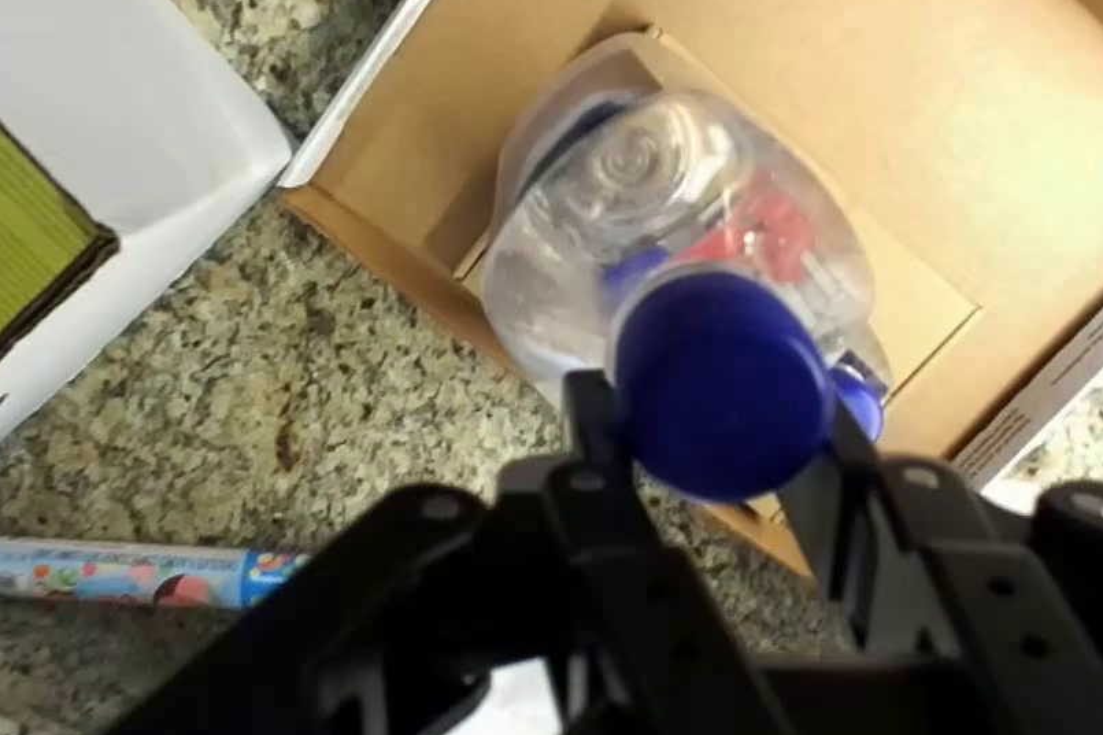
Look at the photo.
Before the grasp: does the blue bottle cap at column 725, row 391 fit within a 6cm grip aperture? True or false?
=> True
